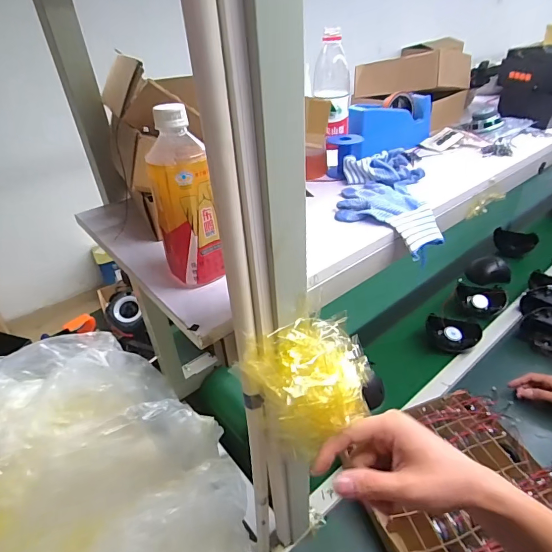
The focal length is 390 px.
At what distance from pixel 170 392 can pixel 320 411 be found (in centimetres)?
69.2

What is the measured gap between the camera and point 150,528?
1.829 ft

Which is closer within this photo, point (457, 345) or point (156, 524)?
point (156, 524)

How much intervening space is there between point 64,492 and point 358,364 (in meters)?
0.574

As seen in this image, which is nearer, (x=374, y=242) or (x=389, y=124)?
(x=374, y=242)

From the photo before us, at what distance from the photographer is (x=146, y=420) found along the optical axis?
766mm

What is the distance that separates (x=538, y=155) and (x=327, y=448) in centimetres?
73.2

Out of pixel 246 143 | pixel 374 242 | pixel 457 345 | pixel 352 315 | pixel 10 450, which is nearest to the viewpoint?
pixel 246 143

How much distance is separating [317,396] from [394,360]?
73.8 centimetres

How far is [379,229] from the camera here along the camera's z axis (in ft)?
1.719

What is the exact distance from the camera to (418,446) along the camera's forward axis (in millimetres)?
300

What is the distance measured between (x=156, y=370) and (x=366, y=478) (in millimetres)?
733

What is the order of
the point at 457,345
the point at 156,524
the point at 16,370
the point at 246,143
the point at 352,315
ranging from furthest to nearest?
the point at 352,315
the point at 457,345
the point at 16,370
the point at 156,524
the point at 246,143

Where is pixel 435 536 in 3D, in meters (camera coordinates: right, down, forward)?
(0.255, 0.417, 0.621)

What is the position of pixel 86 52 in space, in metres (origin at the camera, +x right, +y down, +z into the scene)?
(-0.271, -0.319, 0.554)

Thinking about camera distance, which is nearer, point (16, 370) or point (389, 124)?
point (389, 124)

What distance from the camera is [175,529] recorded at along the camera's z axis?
1.865 feet

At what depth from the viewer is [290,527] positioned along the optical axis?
2.164ft

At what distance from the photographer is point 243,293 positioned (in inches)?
13.37

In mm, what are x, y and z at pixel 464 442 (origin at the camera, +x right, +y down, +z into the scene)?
(361, 319, 743)

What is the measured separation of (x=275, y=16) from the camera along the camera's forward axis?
0.233m

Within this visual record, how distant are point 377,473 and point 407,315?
2.552 feet

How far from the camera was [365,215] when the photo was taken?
1.775 feet
